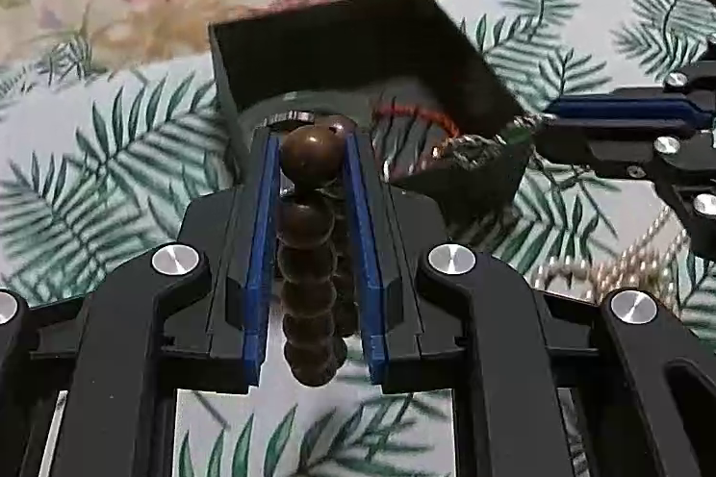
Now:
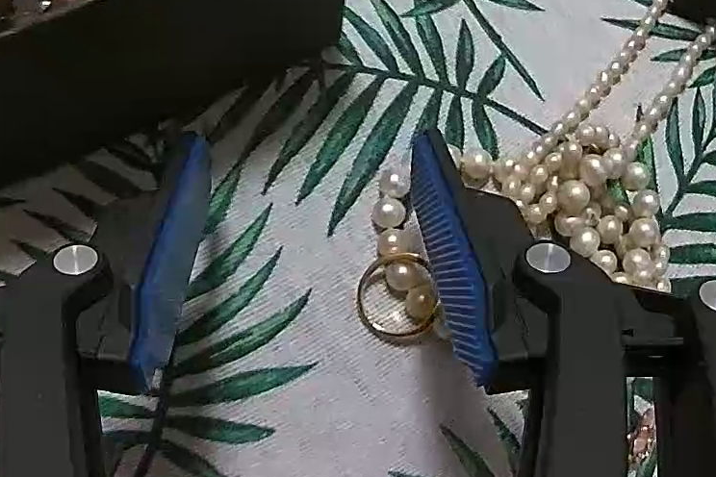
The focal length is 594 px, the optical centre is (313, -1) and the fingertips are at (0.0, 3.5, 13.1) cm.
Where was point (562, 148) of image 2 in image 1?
[628, 261]
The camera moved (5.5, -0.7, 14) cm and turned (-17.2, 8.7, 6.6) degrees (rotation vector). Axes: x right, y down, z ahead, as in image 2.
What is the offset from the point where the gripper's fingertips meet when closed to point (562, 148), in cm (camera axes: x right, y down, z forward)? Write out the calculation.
Same point in image 1: (628, 261)
Lens distortion: too large to triangulate
Depth by eye ≈ 13.8 cm
Right of the camera ≈ 6.3 cm
Down from the camera ≈ 3.8 cm
From the fingertips = (right, down, depth) - fingertips = (6.3, 3.8, 13.8) - (0.0, 3.5, 13.1) = (6.3, 0.3, 0.7) cm
Is that point where the fingertips would close? no
